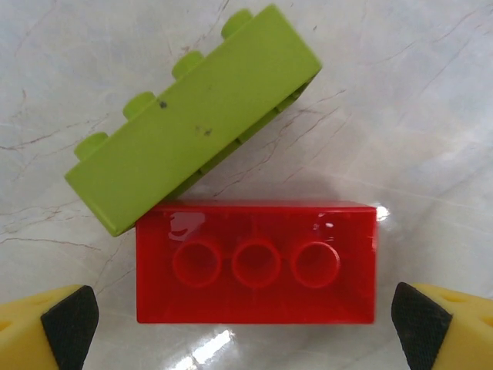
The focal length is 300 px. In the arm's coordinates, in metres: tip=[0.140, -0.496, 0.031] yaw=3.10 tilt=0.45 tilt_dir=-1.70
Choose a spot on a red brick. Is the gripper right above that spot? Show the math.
Red brick: pixel (256, 262)
Spot straight below the gripper: (244, 300)
Offset right in the image ≈ 0.002 m
Offset up in the image ≈ 0.015 m
Image right, in the arm's axes = (cos(yaw), sin(yaw)) = (cos(3.10), sin(3.10)) = (-0.999, 0.042)
Image up, in the arm's axes = (-sin(yaw), cos(yaw)) = (-0.042, -0.999)
Move = offset right × image right + offset up × image up = 0.002 × (-0.999, 0.042) + 0.015 × (-0.042, -0.999) = (-0.003, -0.015) m
Goal = tip + move = (0.140, -0.496) + (-0.003, -0.015) = (0.137, -0.511) m
Distance to move = √((-0.003)² + (-0.015)²) = 0.015 m
Lined up (within 0.02 m)? 0.015 < 0.02, so yes
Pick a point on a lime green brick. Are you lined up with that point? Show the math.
Lime green brick: pixel (196, 119)
Spot straight below the gripper: (244, 300)
Offset right in the image ≈ -0.012 m
Offset up in the image ≈ 0.051 m
Image right, in the arm's axes = (cos(yaw), sin(yaw)) = (cos(3.10), sin(3.10)) = (-0.999, 0.042)
Image up, in the arm's axes = (-sin(yaw), cos(yaw)) = (-0.042, -0.999)
Move = offset right × image right + offset up × image up = -0.012 × (-0.999, 0.042) + 0.051 × (-0.042, -0.999) = (0.010, -0.051) m
Goal = tip + move = (0.140, -0.496) + (0.010, -0.051) = (0.150, -0.547) m
Distance to move = √(0.010² + (-0.051)²) = 0.052 m
Lined up (within 0.02 m)? 0.052 ≥ 0.02, so no
